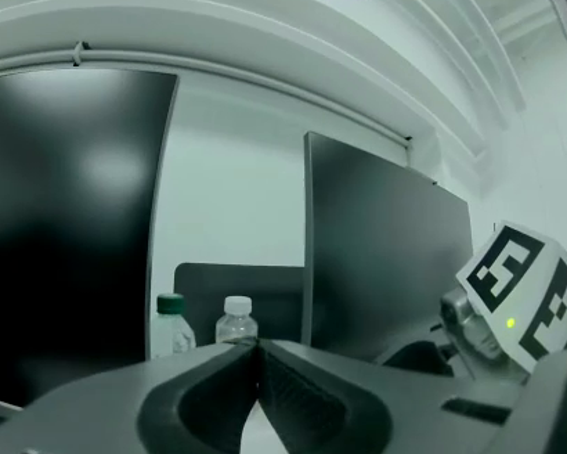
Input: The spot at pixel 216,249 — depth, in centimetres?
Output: 62.8 centimetres.
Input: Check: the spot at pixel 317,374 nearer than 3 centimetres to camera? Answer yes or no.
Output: No.
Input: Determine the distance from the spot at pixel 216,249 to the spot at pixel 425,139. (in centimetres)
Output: 133.2 centimetres.
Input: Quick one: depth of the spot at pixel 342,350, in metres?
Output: 0.227 metres.
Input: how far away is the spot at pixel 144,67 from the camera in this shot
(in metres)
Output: 0.568 metres.
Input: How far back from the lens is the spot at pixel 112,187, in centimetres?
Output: 12.1 centimetres.
